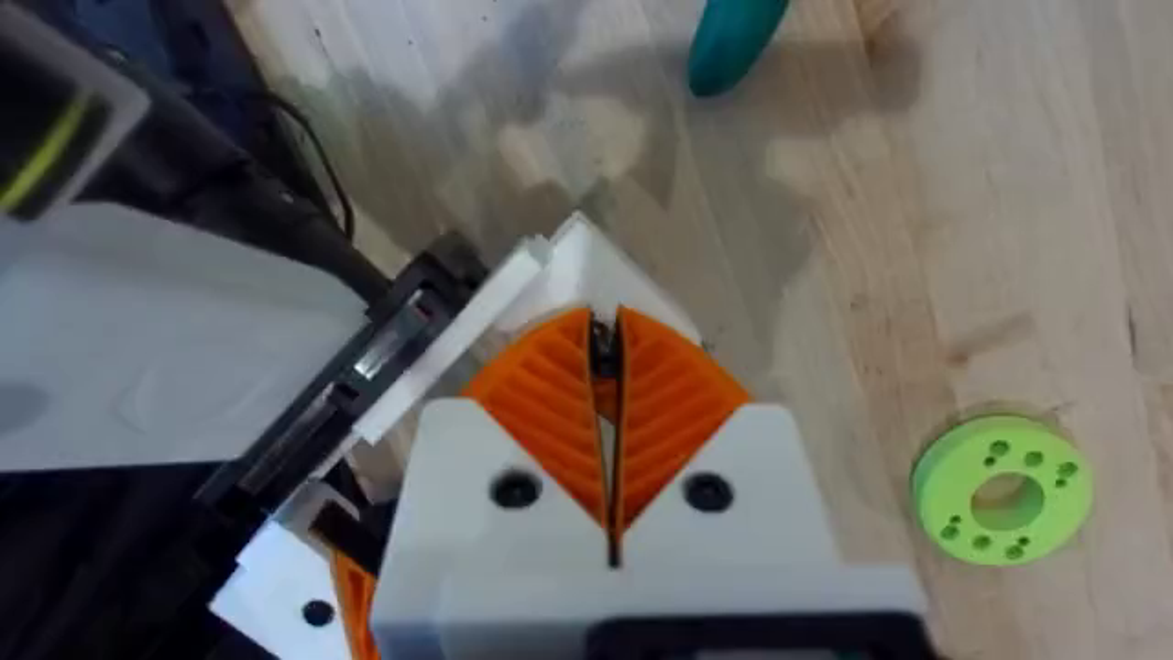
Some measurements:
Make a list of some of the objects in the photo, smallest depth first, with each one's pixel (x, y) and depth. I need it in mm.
teal object: [730, 37]; 299 mm
green plastic disc: [1003, 490]; 383 mm

